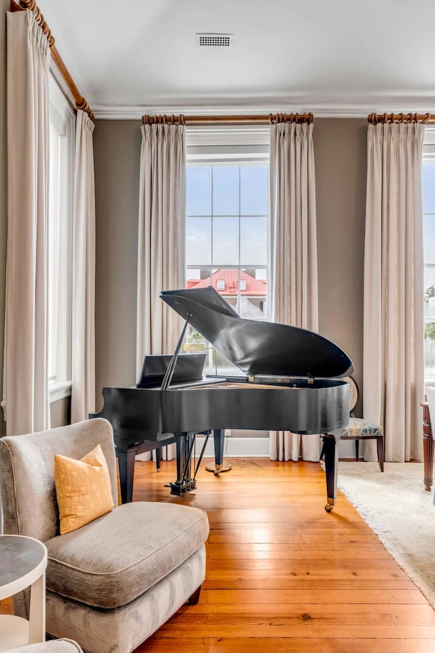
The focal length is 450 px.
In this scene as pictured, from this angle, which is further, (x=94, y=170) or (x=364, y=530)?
(x=94, y=170)

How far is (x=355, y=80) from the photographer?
13.2 feet

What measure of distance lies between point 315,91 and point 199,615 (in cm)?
426

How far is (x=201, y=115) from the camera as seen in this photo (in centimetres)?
440

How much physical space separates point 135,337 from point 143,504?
250 cm

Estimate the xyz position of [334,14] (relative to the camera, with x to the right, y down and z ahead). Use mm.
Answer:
(831, -2210, 3172)

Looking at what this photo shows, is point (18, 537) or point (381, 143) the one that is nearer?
point (18, 537)

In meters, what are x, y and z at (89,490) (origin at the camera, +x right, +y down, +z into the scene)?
(-0.54, 0.69, 1.89)

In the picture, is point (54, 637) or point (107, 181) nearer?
point (54, 637)

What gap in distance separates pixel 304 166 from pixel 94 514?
3639 millimetres

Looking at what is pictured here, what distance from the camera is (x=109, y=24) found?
10.7 feet

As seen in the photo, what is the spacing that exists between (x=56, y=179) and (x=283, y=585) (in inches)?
133

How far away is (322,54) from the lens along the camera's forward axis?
362cm

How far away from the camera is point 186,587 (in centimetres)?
186

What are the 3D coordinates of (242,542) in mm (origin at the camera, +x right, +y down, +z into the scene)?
(148, 1251, 2594)

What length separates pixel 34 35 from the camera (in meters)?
2.68

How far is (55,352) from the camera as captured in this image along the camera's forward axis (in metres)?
3.77

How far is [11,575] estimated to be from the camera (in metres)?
1.28

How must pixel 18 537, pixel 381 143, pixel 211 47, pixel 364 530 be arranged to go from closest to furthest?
1. pixel 18 537
2. pixel 364 530
3. pixel 211 47
4. pixel 381 143

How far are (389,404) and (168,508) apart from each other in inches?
114

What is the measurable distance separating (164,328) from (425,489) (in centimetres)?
260

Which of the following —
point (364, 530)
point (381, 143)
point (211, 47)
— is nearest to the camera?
point (364, 530)

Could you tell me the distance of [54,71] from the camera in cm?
338
